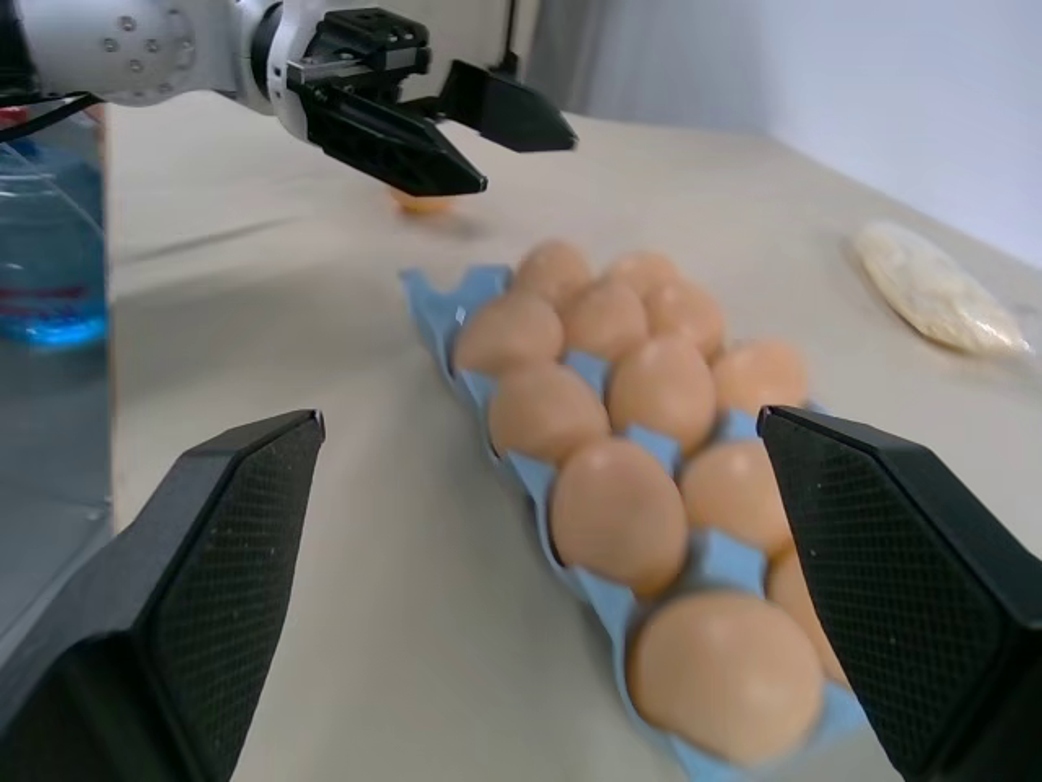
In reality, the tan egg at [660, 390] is 4.1 centimeters wide.
